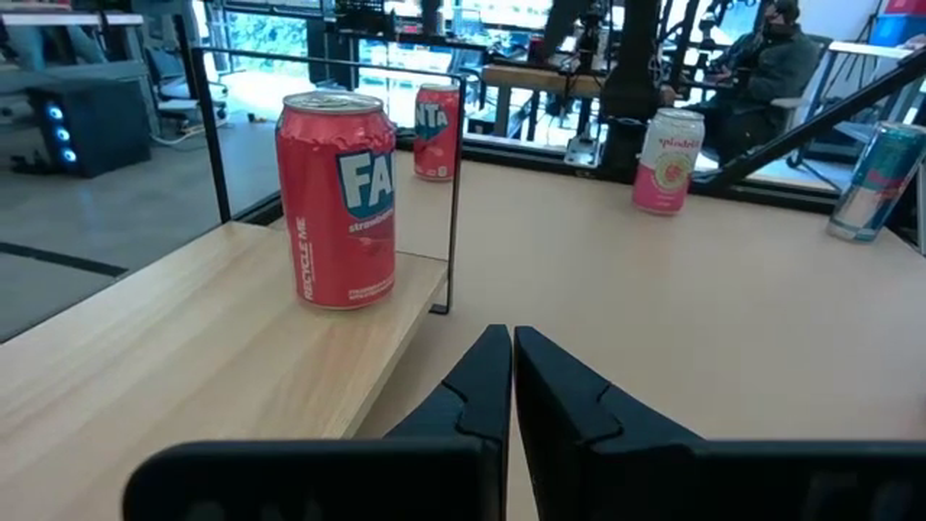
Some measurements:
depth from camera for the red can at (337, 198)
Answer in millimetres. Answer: 257 mm
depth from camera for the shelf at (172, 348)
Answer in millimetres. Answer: 250 mm
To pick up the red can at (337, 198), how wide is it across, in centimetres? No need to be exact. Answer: 6 cm
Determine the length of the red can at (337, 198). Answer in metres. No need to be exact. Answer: 0.13 m
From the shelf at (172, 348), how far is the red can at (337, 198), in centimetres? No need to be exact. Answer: 12 cm
